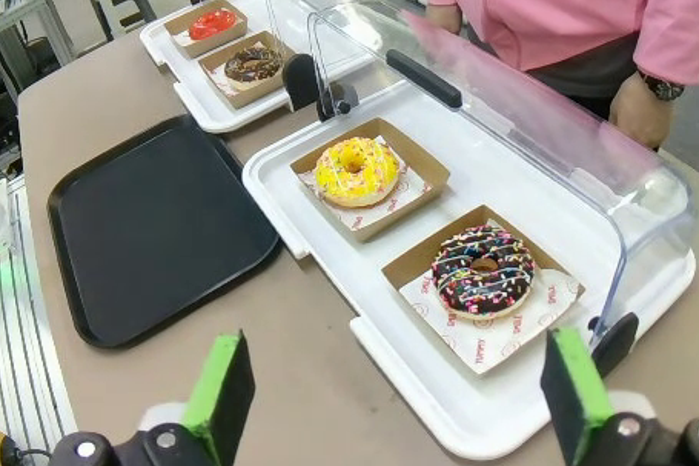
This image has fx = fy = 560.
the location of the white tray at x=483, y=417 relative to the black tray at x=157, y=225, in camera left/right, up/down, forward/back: 363 mm to the right, 128 mm down and 278 mm back
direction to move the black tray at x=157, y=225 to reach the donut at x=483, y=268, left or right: right
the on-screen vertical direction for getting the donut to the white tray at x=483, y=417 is down
